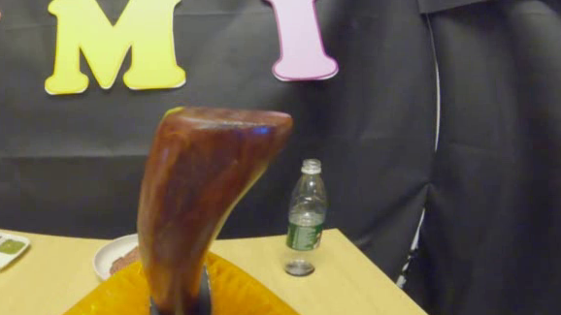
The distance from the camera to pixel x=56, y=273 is 16.0 in.
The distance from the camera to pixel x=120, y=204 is 26.6 in.
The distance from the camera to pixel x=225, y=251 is 23.1 in.
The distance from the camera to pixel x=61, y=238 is 20.8 in.
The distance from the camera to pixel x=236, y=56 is 27.5 in.
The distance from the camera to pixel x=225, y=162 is 2.8 in.
